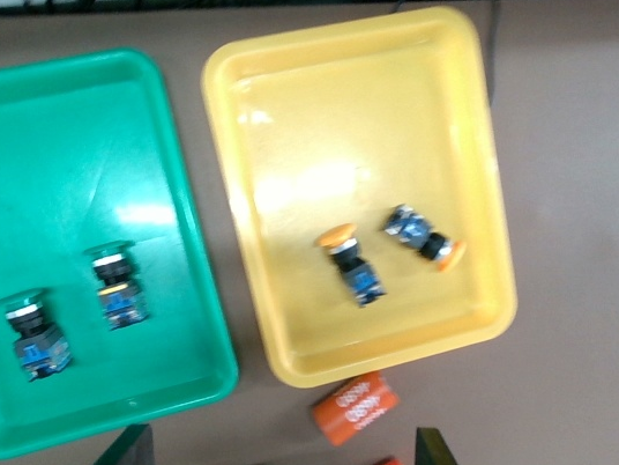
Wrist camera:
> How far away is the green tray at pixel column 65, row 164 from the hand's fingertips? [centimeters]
37.6 centimetres
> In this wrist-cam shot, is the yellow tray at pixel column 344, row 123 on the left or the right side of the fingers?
right
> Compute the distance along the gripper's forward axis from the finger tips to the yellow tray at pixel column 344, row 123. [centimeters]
30.6 centimetres
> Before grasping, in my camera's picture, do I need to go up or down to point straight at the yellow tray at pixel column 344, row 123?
up
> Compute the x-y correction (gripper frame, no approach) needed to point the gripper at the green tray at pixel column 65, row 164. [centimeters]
22.3 centimetres to the left; 13.3 centimetres up
